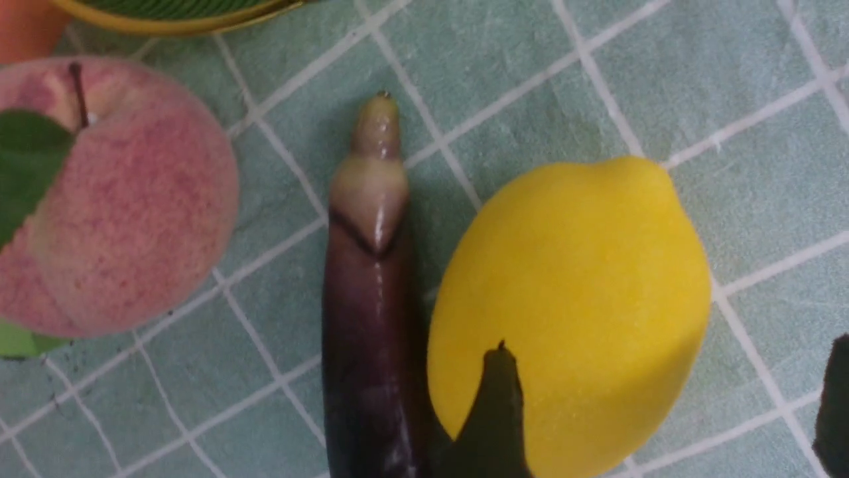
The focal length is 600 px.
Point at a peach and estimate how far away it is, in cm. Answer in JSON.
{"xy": [113, 253], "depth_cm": 15.0}
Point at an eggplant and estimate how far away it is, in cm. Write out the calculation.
Location: (379, 409)
Opposite edges: (323, 289), (415, 284)
Size in the image = sqrt((415 - 323)**2 + (289 - 284)**2) = 92 px
Actual size ~ 2.8 cm
Depth = focal length * actual size / size in the image = 600 * 2.8 / 92 = 18.3 cm
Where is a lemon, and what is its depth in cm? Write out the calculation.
Location: (576, 281)
Opposite edges: (454, 252), (691, 366)
Size in the image = sqrt((691 - 454)**2 + (366 - 252)**2) = 263 px
Actual size ~ 5.9 cm
Depth = focal length * actual size / size in the image = 600 * 5.9 / 263 = 13.5 cm
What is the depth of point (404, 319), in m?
0.177
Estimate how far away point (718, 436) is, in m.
0.185
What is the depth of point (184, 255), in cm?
16.4
